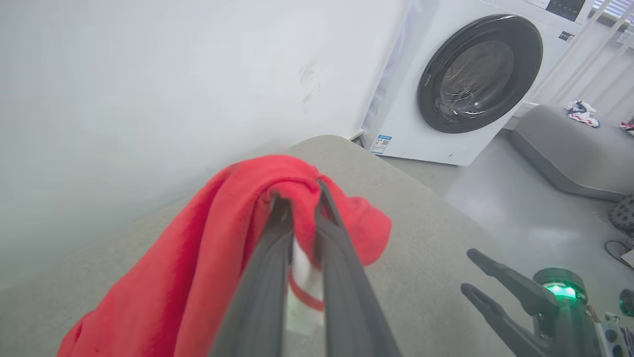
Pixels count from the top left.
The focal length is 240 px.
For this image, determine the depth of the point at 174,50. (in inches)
15.0

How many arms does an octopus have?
Eight arms

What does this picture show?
A gripper holds a red cloth above a grey surface, with a white washing machine in the background.

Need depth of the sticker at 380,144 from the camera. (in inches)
41.9

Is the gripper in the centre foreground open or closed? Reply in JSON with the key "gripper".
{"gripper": "closed"}

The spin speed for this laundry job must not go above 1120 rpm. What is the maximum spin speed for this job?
1120 rpm

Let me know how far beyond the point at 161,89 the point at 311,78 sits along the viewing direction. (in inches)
10.1

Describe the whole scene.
A gripper in the foreground is holding a piece of red fabric over a grey surface with a rounded edge. Behind it are a pale wall, a white front-loading washing machine with a dark round door, and a grey padded seat with small colourful items on it. Another dark gripper with a green light is at the lower right.

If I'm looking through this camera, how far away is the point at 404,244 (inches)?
16.9

